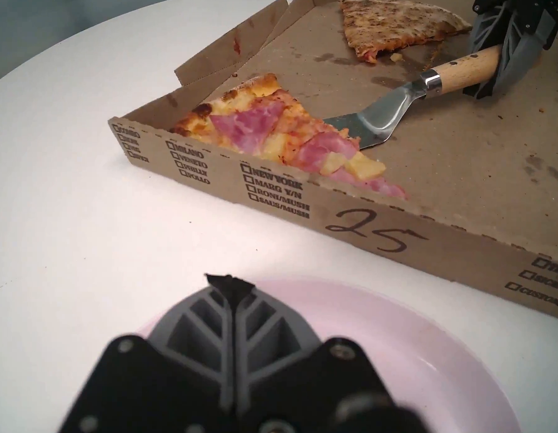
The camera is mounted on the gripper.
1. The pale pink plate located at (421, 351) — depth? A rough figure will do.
around 14 cm
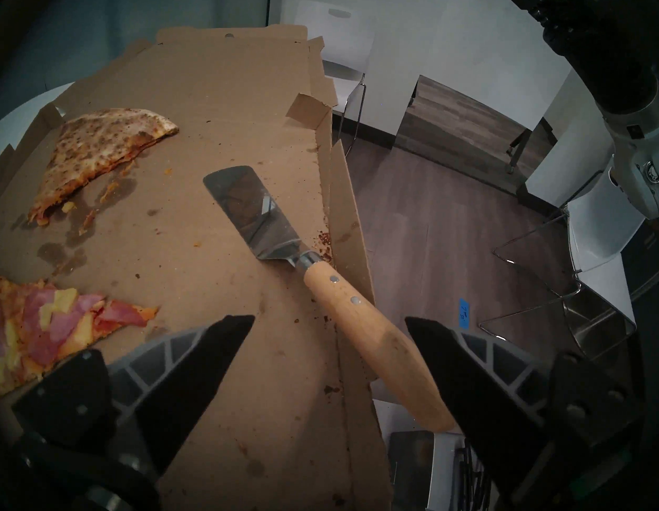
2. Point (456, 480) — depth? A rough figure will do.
around 47 cm
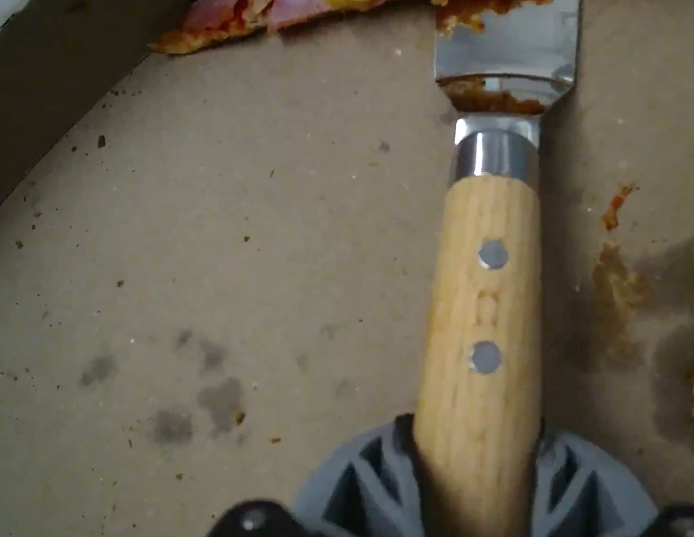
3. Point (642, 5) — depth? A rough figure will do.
around 14 cm
